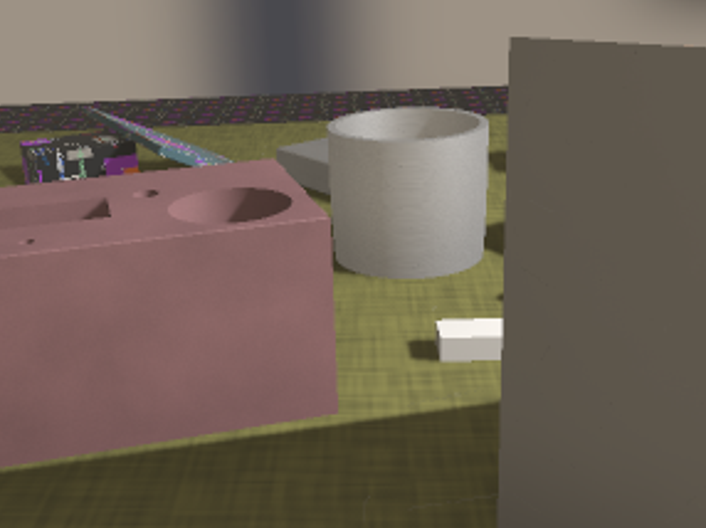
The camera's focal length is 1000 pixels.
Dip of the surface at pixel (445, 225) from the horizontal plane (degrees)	88
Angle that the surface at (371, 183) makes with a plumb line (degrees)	1
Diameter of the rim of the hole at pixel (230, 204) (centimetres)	4
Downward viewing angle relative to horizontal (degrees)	20
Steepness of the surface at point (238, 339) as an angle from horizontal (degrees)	90
